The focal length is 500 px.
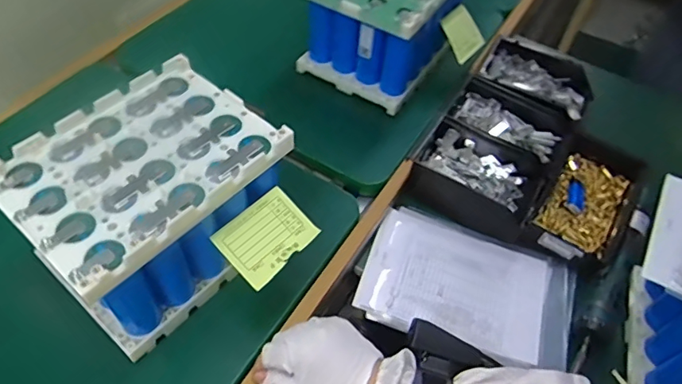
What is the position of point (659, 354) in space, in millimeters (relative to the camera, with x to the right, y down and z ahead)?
(346, 177, 552)

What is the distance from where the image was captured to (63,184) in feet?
1.517

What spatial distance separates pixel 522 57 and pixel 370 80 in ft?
0.841

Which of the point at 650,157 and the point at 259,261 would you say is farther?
the point at 650,157

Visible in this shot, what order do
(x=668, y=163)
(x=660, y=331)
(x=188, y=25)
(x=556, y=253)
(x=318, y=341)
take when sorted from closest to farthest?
(x=318, y=341)
(x=660, y=331)
(x=556, y=253)
(x=668, y=163)
(x=188, y=25)

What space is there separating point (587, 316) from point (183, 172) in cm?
46.9

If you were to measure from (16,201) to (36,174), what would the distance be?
3.4cm

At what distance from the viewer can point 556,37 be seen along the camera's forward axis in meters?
1.935

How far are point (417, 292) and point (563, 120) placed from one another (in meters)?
0.342

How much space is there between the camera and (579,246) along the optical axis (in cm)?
63.0

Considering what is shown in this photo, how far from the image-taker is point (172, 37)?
3.805 feet

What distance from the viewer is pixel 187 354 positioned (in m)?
0.526

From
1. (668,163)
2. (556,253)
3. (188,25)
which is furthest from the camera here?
(188,25)

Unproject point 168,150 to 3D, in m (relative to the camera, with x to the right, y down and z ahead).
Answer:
(-0.170, -0.041, 0.493)

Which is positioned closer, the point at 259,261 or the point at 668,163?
the point at 259,261

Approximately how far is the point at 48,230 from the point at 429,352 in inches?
14.26

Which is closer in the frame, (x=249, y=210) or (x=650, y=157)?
(x=249, y=210)

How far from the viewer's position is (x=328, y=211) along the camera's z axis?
64.5cm

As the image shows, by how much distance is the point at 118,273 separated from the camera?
1.334 feet

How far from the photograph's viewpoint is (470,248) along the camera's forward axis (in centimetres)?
66.1

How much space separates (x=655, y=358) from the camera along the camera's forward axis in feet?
1.819

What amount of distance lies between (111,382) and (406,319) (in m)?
0.321

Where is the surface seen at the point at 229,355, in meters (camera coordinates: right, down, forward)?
(-0.117, 0.172, 0.530)
